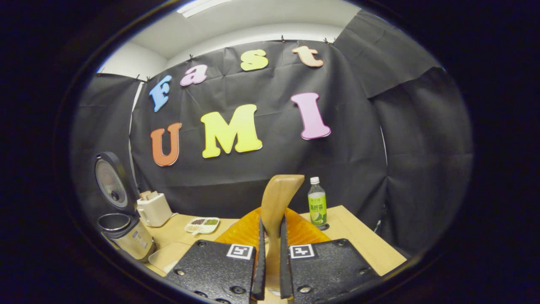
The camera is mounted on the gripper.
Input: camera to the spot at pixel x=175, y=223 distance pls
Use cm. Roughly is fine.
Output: approx. 48 cm
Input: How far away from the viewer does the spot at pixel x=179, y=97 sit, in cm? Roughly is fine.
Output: approx. 72 cm
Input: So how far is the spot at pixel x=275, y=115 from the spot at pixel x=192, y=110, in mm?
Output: approx. 533 mm
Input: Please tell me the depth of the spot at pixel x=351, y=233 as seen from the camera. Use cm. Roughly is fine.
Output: approx. 32 cm
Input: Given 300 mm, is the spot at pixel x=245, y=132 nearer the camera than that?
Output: no
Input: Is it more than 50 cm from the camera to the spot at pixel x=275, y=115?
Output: yes
